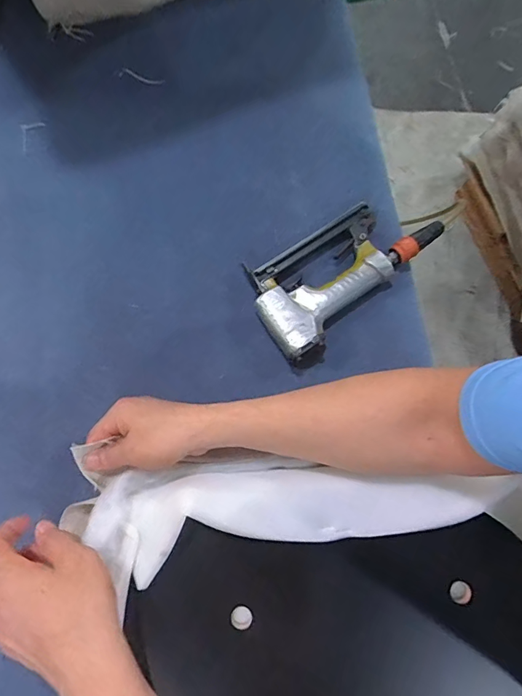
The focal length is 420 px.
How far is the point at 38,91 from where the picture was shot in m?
0.590

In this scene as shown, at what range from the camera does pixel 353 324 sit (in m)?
0.540

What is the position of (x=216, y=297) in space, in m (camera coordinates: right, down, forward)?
(-0.057, -0.064, 0.544)

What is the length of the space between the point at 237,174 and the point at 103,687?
55.5 centimetres

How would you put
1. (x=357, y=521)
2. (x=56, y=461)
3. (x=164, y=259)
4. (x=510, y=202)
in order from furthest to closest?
(x=510, y=202) > (x=164, y=259) > (x=56, y=461) > (x=357, y=521)

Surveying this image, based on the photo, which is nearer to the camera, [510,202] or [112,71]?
[112,71]

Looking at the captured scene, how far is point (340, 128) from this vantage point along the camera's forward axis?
1.913 ft

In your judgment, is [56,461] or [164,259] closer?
[56,461]

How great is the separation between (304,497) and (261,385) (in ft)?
0.466

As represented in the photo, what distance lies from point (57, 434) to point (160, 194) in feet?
1.109

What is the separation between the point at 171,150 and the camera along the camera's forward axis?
58.6 cm

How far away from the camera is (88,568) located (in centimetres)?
33.2

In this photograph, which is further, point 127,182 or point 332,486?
point 127,182

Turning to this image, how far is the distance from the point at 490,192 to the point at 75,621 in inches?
52.89

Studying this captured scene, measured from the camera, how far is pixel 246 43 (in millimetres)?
595

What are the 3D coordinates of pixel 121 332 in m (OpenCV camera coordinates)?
(-0.173, -0.019, 0.525)

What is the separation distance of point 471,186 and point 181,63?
997 millimetres

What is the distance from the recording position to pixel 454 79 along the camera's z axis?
1.475m

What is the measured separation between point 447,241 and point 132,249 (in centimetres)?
105.6

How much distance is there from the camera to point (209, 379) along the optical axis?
1.714ft

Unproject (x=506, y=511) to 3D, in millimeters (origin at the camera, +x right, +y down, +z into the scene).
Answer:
(278, 184, 482)

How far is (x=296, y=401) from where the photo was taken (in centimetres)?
40.0

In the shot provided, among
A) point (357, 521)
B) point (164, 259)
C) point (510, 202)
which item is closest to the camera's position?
point (357, 521)
